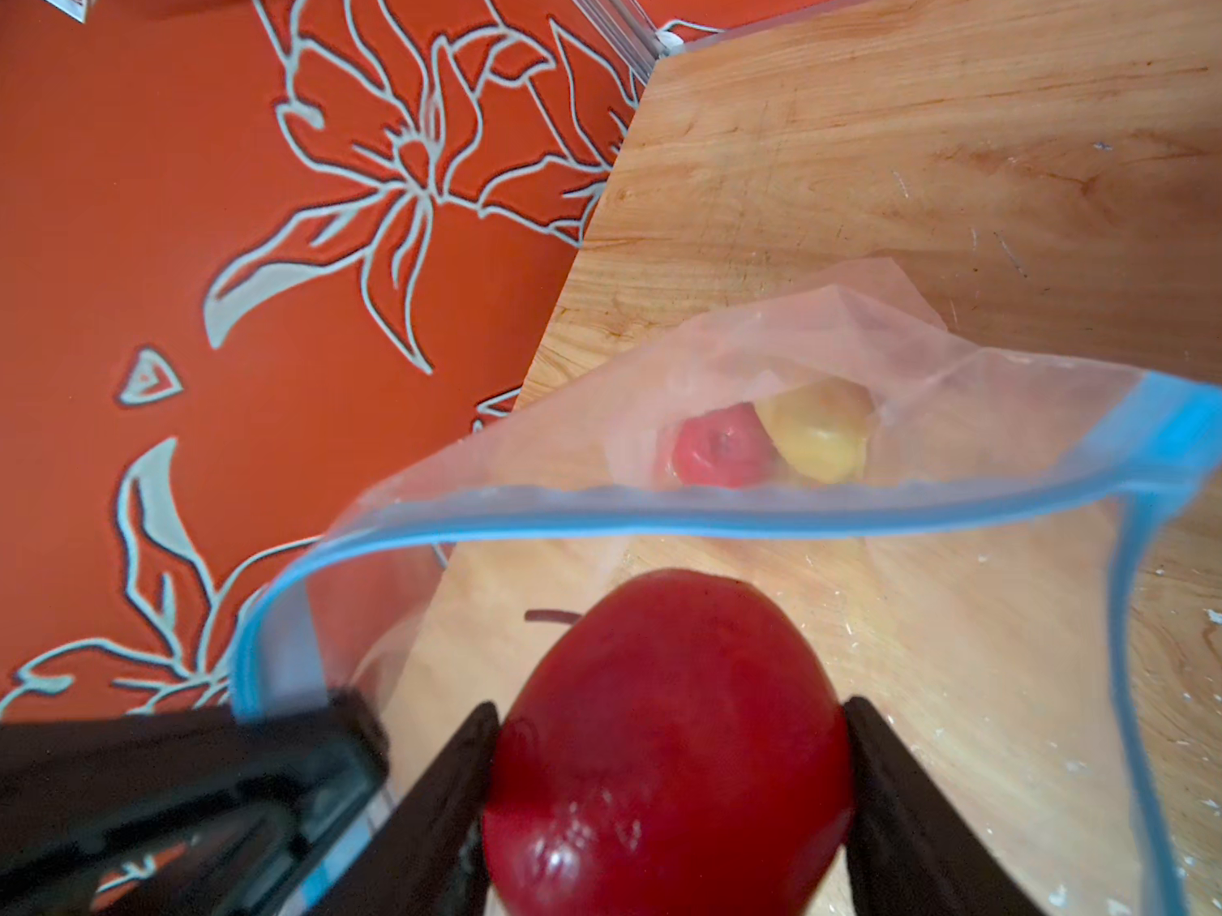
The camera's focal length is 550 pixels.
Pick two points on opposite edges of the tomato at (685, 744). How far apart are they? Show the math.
Physical size ≈ 5.3 cm
Endpoints: (497, 744), (848, 744)
Size in the image = 848 - 497 = 351 px
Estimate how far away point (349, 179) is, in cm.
46.9
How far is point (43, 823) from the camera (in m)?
0.072
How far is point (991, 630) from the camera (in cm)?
25.0
